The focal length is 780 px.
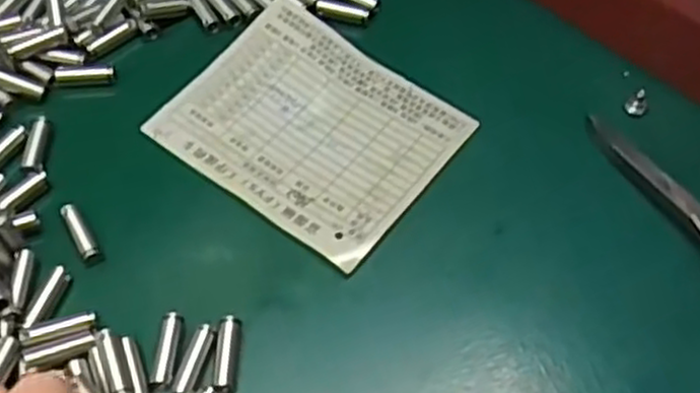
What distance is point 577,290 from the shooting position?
0.943 ft

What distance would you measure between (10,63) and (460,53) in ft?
0.629

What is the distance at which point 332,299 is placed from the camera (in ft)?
0.922

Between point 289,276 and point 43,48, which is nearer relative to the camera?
point 289,276

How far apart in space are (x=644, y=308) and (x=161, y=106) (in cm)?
20.5

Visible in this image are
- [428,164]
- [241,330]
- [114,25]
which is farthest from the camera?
[114,25]

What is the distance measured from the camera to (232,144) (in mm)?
318

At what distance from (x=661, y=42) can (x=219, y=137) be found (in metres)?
0.186

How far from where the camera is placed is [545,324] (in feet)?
0.920

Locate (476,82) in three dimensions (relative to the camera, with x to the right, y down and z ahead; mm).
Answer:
(54, -49, 334)

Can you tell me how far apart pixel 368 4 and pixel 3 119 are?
164 mm

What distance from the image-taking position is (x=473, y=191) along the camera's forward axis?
1.001 ft

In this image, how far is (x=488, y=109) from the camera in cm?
32.5

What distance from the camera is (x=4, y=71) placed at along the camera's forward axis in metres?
0.324

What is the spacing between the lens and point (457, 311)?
282mm

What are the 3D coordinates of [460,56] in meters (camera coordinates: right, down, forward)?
(0.048, -0.061, 0.341)

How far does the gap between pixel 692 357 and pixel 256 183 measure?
169 mm

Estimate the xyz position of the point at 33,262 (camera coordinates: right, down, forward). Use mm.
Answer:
(-116, 24, 288)

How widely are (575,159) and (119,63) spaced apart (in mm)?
198

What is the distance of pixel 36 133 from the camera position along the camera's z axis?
1.032 feet

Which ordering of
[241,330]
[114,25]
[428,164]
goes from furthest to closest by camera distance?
[114,25]
[428,164]
[241,330]

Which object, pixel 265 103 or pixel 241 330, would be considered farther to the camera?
pixel 265 103

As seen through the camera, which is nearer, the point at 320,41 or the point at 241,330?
the point at 241,330
